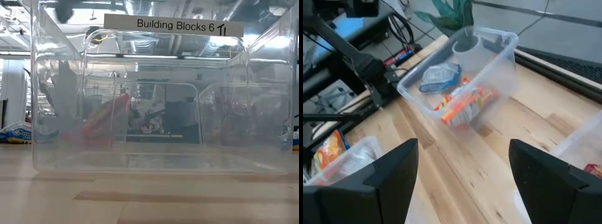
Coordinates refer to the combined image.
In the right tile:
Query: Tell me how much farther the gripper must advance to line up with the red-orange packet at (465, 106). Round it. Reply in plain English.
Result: 30cm forward.
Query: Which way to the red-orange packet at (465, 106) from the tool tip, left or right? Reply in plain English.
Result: Pretty sure it's right.
